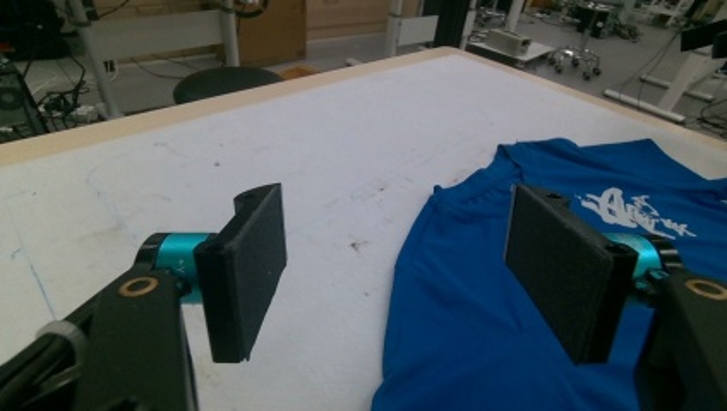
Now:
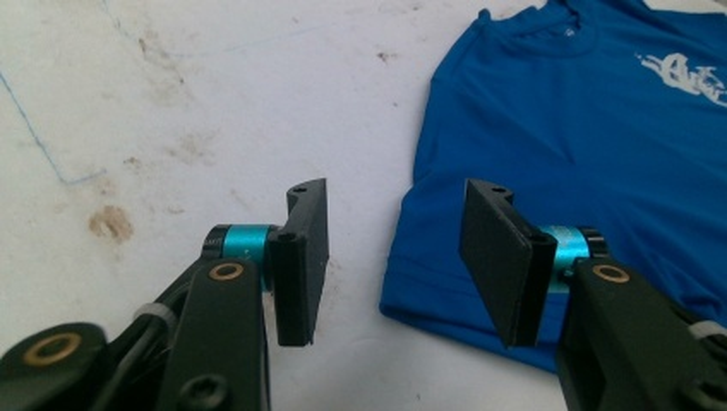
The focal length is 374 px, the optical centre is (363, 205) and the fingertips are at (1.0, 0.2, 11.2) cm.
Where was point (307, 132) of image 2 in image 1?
[293, 338]
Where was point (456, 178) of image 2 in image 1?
[421, 369]
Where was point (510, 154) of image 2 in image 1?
[466, 332]
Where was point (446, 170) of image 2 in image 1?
[411, 361]
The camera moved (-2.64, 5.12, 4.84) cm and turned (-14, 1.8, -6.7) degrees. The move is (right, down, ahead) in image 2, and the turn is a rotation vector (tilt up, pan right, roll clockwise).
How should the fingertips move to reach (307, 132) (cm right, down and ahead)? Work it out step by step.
In image 1: (293, 338)
Lens distortion: small
With the camera's turn undone = (293, 338) rotated by (14, -1.8, 6.7) degrees = (275, 233)
Shift in y = 233 - 132 = 101 px
Pixels from centre = 233 - 205 = 28 px
Depth = (focal length · move down - pixels from centre · move ahead) / shift = (374 · 5.12 - 28 · 4.84) / 101 = (1914.88 - 135.52) / 101 = 1779.36 / 101 = 17.6 cm
Right of the camera = (x - centre x) · depth / focal length = (307 - 363) · 17.6 / 374 = -2.6 cm
Down from the camera = (y - centre y) · depth / focal length = (132 - 205) · 17.6 / 374 = -3.4 cm
From the fingertips = (right, down, depth) - fingertips = (-2.6, -3.4, 17.6) - (1.0, 0.2, 11.2) = (-3.6, -3.6, 6.4) cm
Between the fingers? no
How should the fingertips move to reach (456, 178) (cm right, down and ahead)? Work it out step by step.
In image 1: (421, 369)
Lens distortion: small
With the camera's turn undone = (421, 369) rotated by (14, -1.8, 6.7) degrees = (392, 273)
Shift in y = 273 - 178 = 95 px
Pixels from centre = 273 - 205 = 68 px
Depth = (focal length · move down - pixels from centre · move ahead) / shift = (374 · 5.12 - 68 · 4.84) / 95 = (1914.88 - 329.12) / 95 = 1585.76 / 95 = 16.7 cm
Right of the camera = (x - centre x) · depth / focal length = (456 - 363) · 16.7 / 374 = 4.2 cm
Down from the camera = (y - centre y) · depth / focal length = (178 - 205) · 16.7 / 374 = -1.2 cm
From the fingertips = (right, down, depth) - fingertips = (4.2, -1.2, 16.7) - (1.0, 0.2, 11.2) = (3.2, -1.4, 5.5) cm
Between the fingers? no
